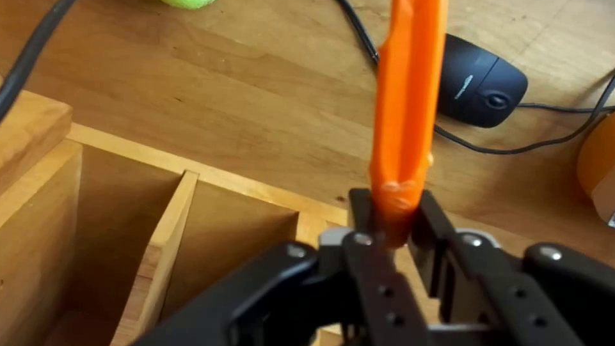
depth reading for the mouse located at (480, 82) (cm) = 37
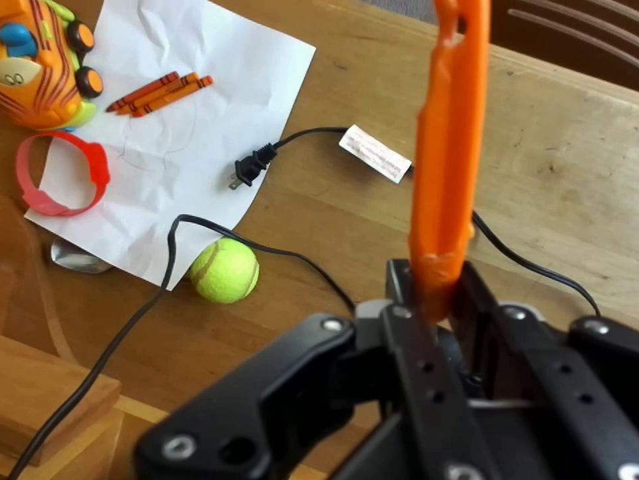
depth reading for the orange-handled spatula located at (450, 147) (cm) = 13
